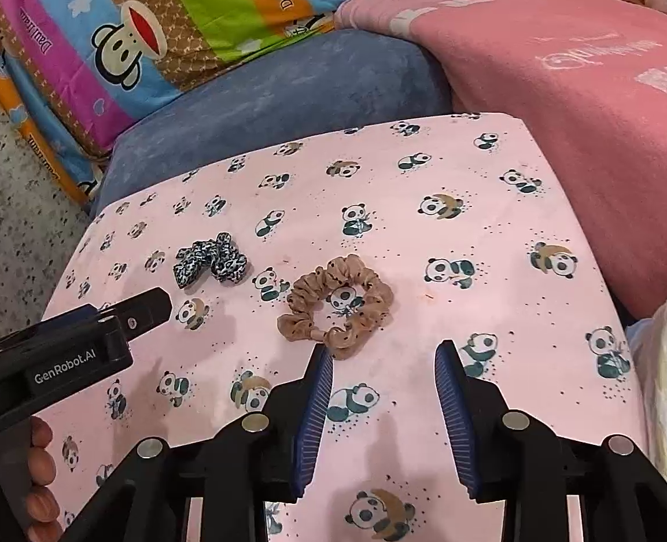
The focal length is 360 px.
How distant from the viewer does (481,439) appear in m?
0.07

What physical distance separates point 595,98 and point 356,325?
0.33 metres

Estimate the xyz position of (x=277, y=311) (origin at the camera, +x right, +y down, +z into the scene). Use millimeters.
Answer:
(-42, 30, 263)

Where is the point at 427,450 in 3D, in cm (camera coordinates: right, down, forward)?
(4.8, 9.8, 17.3)

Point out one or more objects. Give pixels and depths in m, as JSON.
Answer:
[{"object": "pink blanket", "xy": [641, 111], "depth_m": 0.224}, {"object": "leopard scrunchie", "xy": [210, 259], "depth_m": 0.300}, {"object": "brown scrunchie", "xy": [338, 305], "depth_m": 0.253}]

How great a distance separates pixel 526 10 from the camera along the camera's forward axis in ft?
1.49

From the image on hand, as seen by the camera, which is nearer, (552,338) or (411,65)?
(552,338)

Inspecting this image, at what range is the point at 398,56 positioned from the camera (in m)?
0.58

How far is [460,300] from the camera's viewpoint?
0.730 ft

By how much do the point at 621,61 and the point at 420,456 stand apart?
48.9 cm

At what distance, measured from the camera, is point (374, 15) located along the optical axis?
0.67m

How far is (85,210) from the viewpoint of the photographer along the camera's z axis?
0.80 m

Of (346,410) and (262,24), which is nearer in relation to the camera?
(346,410)

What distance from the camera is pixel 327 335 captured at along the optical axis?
0.23 metres

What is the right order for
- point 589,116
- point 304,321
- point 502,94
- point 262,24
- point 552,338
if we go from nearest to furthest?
point 552,338, point 304,321, point 589,116, point 502,94, point 262,24

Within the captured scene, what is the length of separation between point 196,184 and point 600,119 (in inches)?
18.98

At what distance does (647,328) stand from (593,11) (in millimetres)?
670

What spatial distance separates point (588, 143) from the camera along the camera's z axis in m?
0.30
